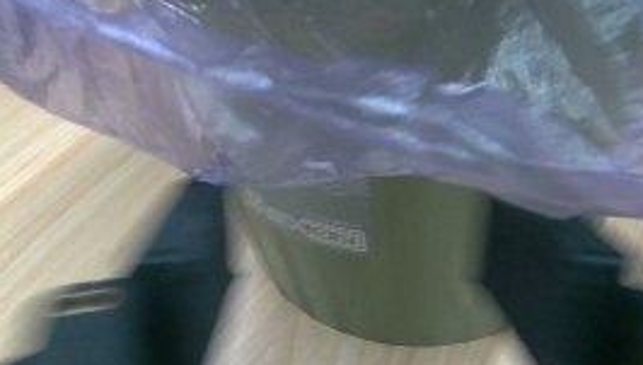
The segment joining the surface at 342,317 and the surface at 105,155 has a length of 196 mm.
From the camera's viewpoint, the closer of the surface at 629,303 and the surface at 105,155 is the surface at 629,303.
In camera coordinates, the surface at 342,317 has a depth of 206 mm.
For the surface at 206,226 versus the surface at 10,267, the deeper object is the surface at 10,267.
